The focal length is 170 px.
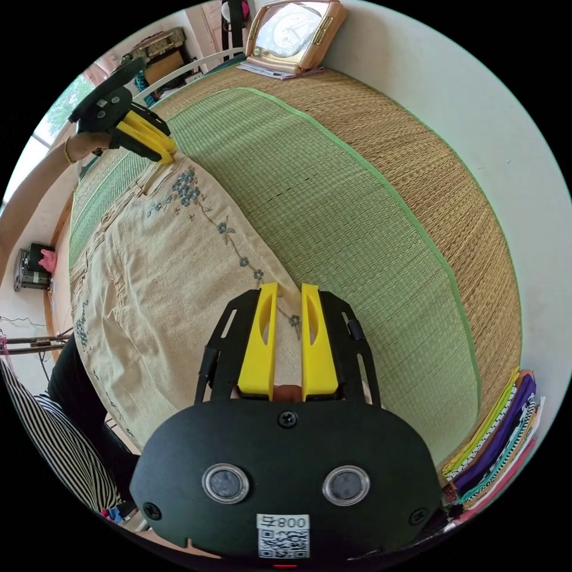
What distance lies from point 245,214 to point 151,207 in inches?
6.94

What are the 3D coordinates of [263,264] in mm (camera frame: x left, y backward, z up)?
(27, -181, 30)

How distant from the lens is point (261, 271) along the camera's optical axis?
0.590ft

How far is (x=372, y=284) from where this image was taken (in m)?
0.178

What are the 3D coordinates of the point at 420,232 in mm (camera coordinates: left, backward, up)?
(-180, -175, 80)

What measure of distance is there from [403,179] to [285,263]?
8.75 inches

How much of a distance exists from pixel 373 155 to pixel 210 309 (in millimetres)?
316

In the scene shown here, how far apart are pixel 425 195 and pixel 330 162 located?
153mm

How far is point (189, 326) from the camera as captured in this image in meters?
0.186

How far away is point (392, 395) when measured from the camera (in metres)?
0.171

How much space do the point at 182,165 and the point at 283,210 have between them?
19.7 cm

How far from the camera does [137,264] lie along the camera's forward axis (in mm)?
196

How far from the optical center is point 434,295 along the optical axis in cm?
17.2

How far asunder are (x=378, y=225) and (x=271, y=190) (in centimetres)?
14.0

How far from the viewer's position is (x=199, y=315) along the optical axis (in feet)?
0.610

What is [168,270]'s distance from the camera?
7.54 inches

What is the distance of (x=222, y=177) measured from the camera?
7.61 inches

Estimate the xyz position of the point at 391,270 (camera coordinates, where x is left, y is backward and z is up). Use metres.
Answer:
(-0.124, -0.177, 0.025)
